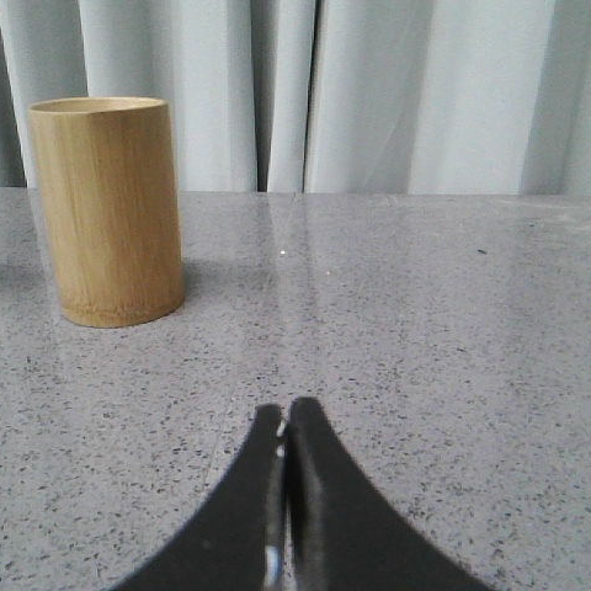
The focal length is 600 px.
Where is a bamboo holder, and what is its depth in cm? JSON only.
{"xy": [104, 150], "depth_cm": 32.8}
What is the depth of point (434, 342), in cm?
35.1
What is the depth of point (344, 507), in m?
0.076
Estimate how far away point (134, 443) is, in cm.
26.7
